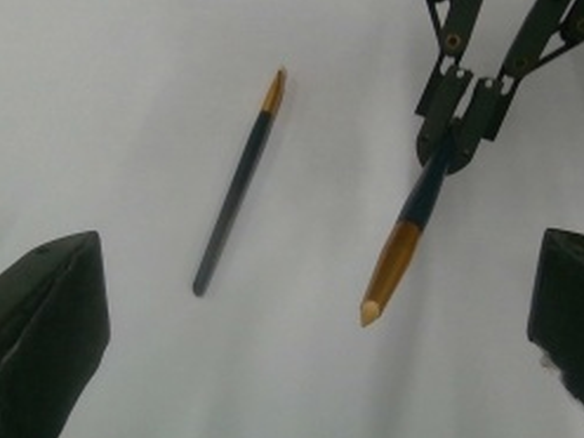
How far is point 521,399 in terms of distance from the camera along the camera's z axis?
20.5 centimetres

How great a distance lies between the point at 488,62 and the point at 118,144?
23.8 centimetres

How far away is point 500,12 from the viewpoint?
37.3 cm

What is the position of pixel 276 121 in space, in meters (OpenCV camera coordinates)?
(-0.009, -0.053, 0.278)

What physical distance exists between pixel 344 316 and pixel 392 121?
0.420 feet

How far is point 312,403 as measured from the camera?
0.191m

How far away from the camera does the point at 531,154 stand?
291 millimetres

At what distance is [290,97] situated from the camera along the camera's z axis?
292 mm

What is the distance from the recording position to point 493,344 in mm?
217

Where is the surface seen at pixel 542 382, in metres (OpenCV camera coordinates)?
(0.102, 0.067, 0.211)

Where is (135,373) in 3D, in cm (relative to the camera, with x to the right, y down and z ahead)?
(-5.9, 5.8, 18.7)

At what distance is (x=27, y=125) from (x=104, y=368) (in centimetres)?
13.6

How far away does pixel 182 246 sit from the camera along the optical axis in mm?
223

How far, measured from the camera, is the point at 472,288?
0.233 meters

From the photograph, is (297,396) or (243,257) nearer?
(297,396)

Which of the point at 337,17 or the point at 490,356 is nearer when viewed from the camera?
the point at 490,356

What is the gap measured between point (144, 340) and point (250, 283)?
4.9cm

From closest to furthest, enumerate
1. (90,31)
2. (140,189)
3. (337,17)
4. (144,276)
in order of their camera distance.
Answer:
(144,276) < (140,189) < (90,31) < (337,17)

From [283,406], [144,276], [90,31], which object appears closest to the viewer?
[283,406]

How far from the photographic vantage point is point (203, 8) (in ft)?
1.080

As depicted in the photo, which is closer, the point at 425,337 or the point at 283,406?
the point at 283,406

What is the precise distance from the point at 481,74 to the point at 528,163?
7.6 cm

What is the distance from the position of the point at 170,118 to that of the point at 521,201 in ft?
0.618
